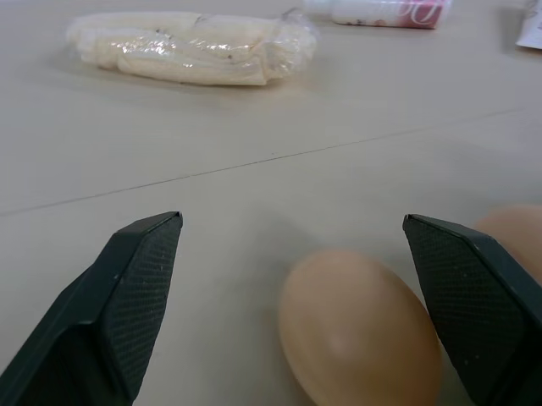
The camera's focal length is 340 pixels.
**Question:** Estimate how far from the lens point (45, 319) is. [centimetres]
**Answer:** The range from the camera to point (45, 319) is 5.8 centimetres.

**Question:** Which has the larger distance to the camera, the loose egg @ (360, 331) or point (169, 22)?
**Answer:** Comparing how far the loose egg @ (360, 331) and point (169, 22) are from the camera, the farther is point (169, 22).

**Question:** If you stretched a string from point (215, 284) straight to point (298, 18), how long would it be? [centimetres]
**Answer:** The 3D distance between point (215, 284) and point (298, 18) comes to 21.3 centimetres.

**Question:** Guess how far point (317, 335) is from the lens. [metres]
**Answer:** The camera is separated from point (317, 335) by 0.086 metres.

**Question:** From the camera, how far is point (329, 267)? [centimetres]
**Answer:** Point (329, 267) sits 10.2 centimetres from the camera.

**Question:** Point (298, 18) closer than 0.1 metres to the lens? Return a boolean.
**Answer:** False

